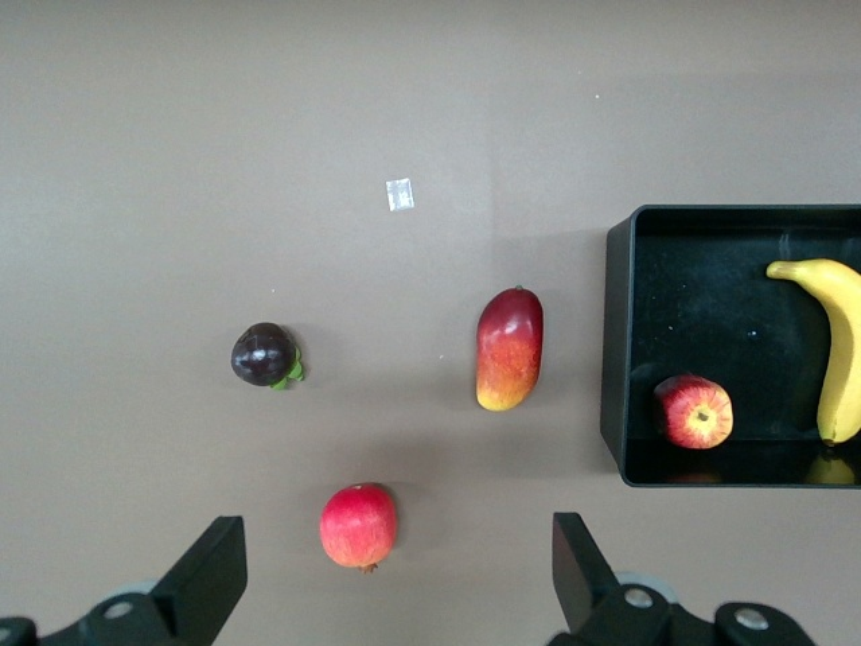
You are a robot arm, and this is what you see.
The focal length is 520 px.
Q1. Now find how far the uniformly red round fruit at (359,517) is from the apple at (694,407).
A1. 332mm

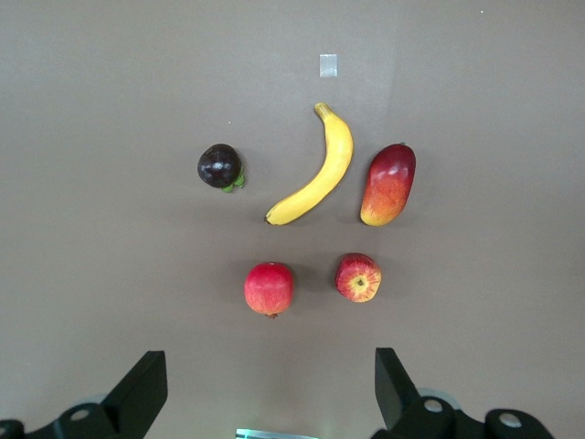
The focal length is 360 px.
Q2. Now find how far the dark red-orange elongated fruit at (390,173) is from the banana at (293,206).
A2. 142mm

